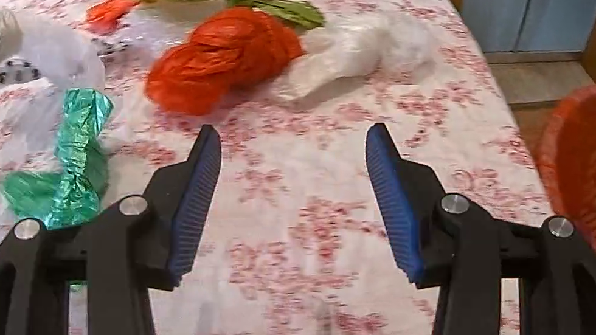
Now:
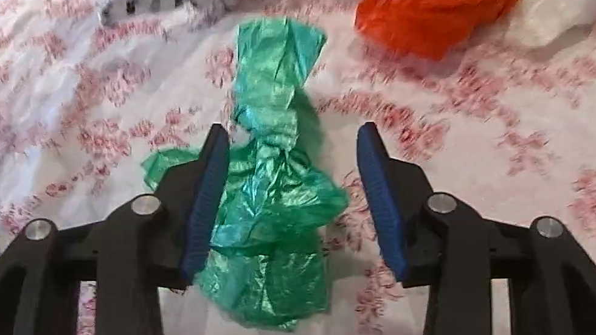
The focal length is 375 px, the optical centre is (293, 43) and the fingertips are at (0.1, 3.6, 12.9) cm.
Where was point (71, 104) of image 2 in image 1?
out of view
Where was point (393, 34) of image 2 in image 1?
[164, 98]
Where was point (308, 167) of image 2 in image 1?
[88, 188]
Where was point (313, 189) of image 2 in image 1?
[86, 200]
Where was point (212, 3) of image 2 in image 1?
[61, 75]
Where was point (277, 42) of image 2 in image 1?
[85, 106]
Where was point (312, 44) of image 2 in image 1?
[105, 108]
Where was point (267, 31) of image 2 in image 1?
[80, 98]
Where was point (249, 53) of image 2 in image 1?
[69, 112]
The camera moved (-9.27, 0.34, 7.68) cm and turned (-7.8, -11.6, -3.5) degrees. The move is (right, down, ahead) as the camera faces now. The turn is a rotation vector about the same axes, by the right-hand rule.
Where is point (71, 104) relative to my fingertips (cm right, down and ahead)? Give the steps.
Match in image 1: out of view, so can't triangulate
Depth by eye ≈ 20.5 cm
Right of the camera ≈ -14.1 cm
Down from the camera ≈ 3.9 cm
From the fingertips = (right, down, depth) - fingertips = (-14.1, 3.9, 20.5) - (0.1, 3.6, 12.9) = (-14.2, 0.3, 7.6) cm
Would closing now pinch that exact spot? no
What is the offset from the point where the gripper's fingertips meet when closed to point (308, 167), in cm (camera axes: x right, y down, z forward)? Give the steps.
Match in image 1: (88, 188)
Lens distortion: too large to triangulate
Depth by eye ≈ 14.4 cm
Right of the camera ≈ 0.6 cm
Down from the camera ≈ 5.0 cm
From the fingertips = (right, down, depth) - fingertips = (0.6, 5.0, 14.4) - (0.1, 3.6, 12.9) = (0.5, 1.4, 1.5) cm
Would closing now pinch that exact spot? maybe
